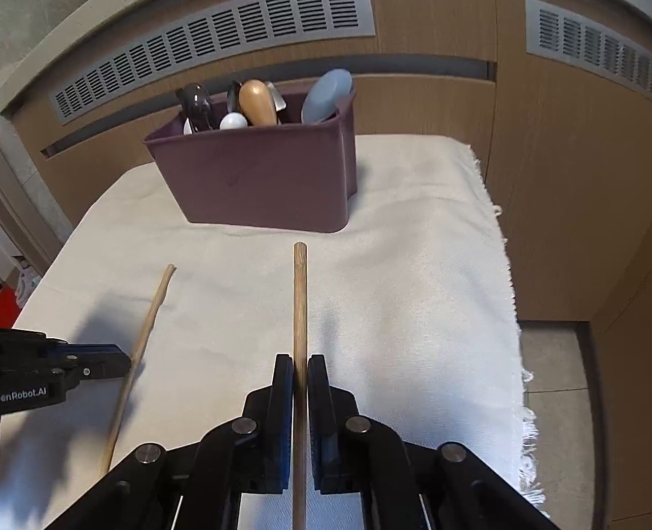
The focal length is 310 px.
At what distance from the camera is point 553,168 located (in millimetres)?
360

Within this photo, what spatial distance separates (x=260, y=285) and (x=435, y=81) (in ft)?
1.06

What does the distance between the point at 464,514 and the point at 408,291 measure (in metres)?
0.17

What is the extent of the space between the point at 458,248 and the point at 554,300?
53.7 cm

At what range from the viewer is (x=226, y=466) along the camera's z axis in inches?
2.19

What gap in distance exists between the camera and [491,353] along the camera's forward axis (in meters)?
0.17

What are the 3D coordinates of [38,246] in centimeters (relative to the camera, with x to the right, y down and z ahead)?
(-70.0, -5.9, 52.3)

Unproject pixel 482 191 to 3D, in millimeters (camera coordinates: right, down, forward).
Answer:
(160, -75, 283)

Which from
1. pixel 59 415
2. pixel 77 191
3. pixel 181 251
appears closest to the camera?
pixel 59 415

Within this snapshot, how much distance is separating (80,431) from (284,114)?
325mm

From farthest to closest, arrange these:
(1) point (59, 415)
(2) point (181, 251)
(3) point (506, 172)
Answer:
(3) point (506, 172) → (2) point (181, 251) → (1) point (59, 415)

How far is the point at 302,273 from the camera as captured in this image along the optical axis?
151 mm

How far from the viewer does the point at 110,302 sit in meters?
0.25

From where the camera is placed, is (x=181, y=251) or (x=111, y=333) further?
(x=181, y=251)

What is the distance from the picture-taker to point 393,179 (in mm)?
309

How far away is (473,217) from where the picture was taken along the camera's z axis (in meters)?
0.25

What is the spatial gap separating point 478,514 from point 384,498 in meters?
0.02

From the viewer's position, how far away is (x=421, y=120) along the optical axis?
1.203 ft

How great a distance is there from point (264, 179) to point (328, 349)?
5.53 inches

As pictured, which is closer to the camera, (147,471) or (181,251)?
(147,471)

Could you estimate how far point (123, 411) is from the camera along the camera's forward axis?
0.17m

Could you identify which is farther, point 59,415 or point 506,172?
point 506,172

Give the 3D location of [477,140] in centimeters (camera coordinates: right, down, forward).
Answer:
(20.9, -17.1, 36.7)
